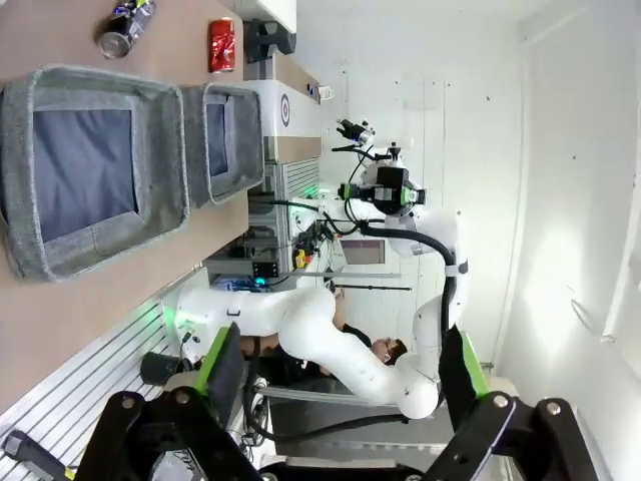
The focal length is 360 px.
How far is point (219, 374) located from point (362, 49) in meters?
3.33

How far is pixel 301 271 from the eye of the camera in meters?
2.07

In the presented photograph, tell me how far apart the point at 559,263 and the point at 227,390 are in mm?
2860

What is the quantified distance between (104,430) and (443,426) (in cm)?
343.3

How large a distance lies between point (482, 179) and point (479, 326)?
1.51m

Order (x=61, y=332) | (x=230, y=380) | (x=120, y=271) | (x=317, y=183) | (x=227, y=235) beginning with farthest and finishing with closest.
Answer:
1. (x=317, y=183)
2. (x=227, y=235)
3. (x=120, y=271)
4. (x=61, y=332)
5. (x=230, y=380)

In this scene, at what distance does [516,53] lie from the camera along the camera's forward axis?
2.64 metres

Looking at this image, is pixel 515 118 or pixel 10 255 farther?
pixel 515 118

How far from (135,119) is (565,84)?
2763 millimetres

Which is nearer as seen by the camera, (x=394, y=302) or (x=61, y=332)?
(x=61, y=332)

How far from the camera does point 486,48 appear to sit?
269.2 cm

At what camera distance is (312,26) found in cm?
290.4

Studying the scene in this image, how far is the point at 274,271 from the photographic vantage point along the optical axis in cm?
203.8

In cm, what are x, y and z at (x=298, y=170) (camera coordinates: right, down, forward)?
(-14.6, -43.7, 212.1)

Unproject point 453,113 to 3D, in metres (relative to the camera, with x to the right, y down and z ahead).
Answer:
(1.143, -1.156, 2.940)

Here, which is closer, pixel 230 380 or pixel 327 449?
pixel 230 380

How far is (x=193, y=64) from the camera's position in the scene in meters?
0.65

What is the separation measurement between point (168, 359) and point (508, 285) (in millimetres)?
3354

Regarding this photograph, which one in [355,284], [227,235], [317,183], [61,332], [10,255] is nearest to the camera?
[10,255]

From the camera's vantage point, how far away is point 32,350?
0.32 m

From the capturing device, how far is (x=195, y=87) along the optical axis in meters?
0.55

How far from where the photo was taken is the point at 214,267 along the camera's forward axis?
206.7 centimetres

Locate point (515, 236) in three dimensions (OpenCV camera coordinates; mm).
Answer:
(1824, -74, 3146)
